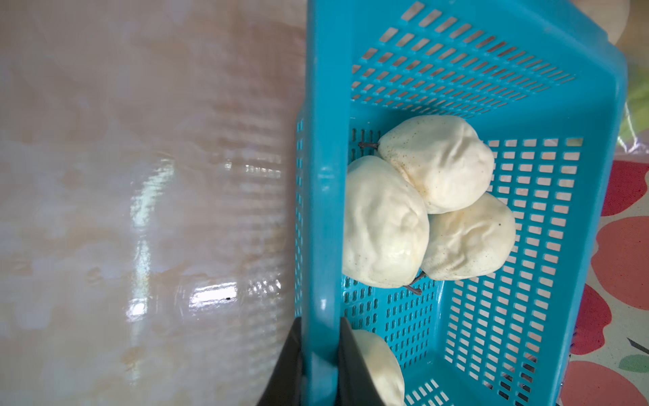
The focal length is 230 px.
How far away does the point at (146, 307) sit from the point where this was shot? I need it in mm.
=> 142 millimetres
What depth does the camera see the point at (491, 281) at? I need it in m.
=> 0.212 metres
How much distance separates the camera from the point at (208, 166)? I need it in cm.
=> 14.7 centimetres
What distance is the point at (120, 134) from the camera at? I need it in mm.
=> 125 millimetres
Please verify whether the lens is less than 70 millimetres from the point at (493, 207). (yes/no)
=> no
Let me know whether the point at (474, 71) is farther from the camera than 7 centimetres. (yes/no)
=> yes
